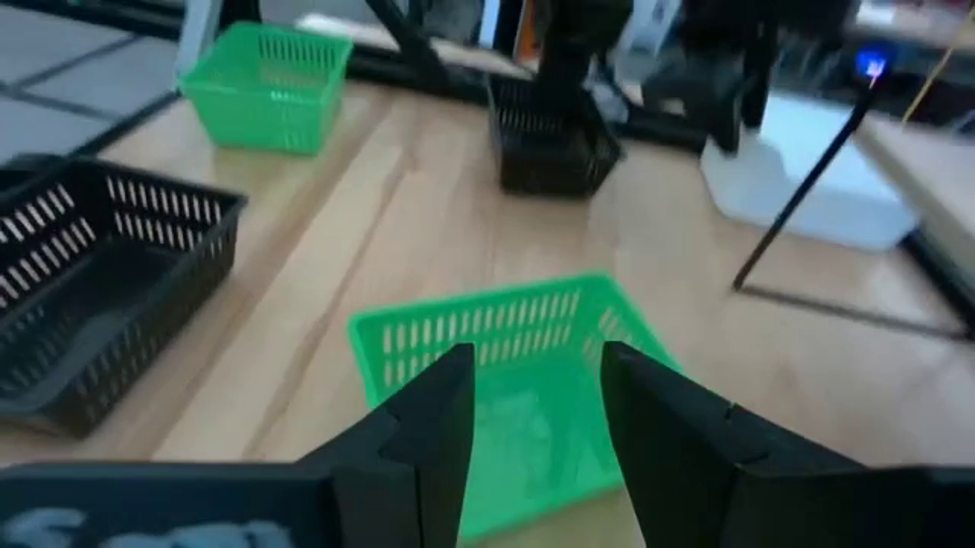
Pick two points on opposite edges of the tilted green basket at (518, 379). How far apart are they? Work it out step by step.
True span ~ 10.9 cm
Edge pixels: (496, 290), (559, 509)
Span in pixels = sqrt((559 - 496)**2 + (509 - 290)**2) = 228 px
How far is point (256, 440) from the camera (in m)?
0.241
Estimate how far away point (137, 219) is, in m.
0.307
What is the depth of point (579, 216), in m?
0.430
